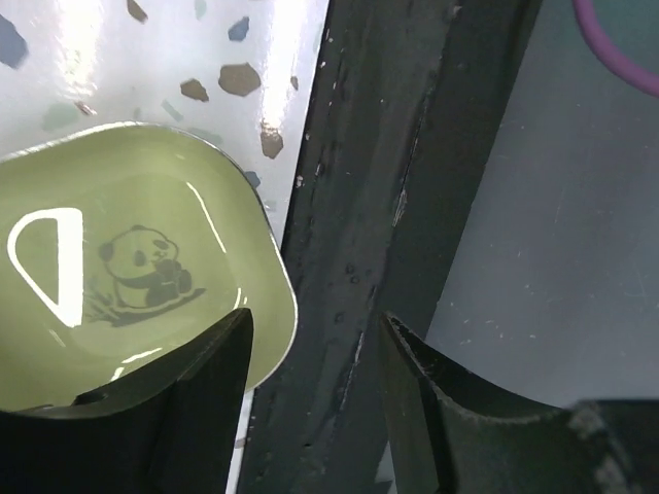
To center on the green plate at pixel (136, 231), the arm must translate left.
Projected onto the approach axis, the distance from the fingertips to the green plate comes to 58 mm.
